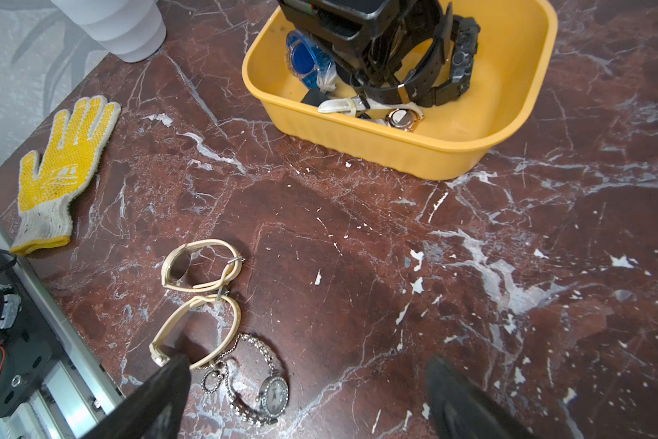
How far must the arm move sideways so the gripper is aligned with the yellow glove seen at (53,181)? (Unit: cm)
For the yellow glove seen at (53,181): 34.4cm to the left.
For the fingers to point straight at the yellow storage box seen at (460,128), how much horizontal and vertical travel is needed? (Unit: cm)
Slide 14.8cm to the right and 5.6cm up.
Along the direction of approach, how far does the yellow storage box seen at (460,128) lie ahead of the tips? (Unit: cm)
19.4cm in the pointing direction.
